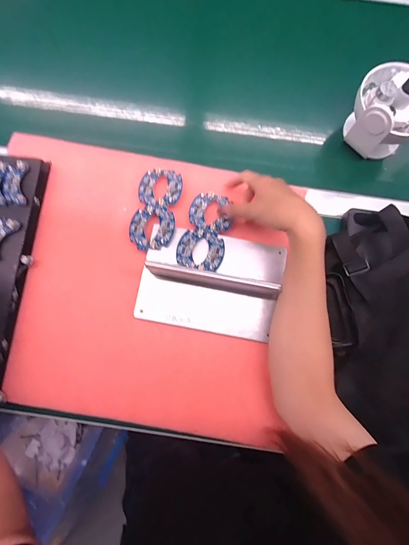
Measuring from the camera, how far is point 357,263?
38.3 centimetres

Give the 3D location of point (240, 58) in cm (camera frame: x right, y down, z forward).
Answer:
(11.4, -67.9, 90.0)

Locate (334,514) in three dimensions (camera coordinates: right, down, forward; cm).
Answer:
(10.2, 18.9, 22.1)

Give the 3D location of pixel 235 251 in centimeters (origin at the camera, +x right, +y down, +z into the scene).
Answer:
(4.7, -3.2, 42.4)

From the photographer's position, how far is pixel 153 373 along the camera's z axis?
40.1 centimetres

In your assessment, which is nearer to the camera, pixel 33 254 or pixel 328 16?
pixel 33 254

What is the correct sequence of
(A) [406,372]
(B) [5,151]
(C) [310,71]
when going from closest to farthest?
1. (A) [406,372]
2. (B) [5,151]
3. (C) [310,71]

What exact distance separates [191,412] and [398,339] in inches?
11.50

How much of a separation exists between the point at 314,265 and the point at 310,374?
12.6cm

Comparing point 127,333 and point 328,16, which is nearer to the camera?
point 127,333

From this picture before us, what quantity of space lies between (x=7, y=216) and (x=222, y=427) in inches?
16.50

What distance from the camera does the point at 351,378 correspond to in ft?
1.280

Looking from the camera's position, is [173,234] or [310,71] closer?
[173,234]

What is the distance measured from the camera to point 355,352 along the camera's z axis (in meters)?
0.382

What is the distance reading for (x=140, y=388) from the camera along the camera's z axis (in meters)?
0.399

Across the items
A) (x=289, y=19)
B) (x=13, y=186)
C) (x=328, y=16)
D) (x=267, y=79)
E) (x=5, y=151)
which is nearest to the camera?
(x=13, y=186)

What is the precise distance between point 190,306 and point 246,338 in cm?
9.0

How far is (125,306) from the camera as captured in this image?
1.373 ft

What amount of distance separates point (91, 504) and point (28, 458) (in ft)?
1.390

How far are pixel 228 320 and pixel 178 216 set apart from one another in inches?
6.76

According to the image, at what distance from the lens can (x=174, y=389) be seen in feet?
1.300

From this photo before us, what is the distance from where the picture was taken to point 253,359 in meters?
0.388

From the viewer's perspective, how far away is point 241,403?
385mm
